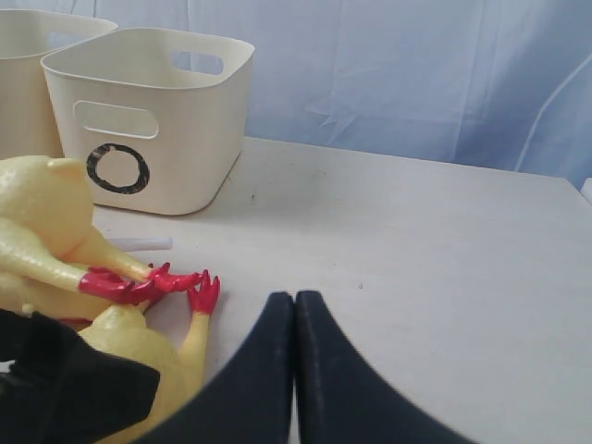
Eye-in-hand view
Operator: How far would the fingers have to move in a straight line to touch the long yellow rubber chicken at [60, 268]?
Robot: About 23.5 cm.
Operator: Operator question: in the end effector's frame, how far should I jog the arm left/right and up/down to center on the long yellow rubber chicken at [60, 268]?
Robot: 15.0 cm left; 7.3 cm down.
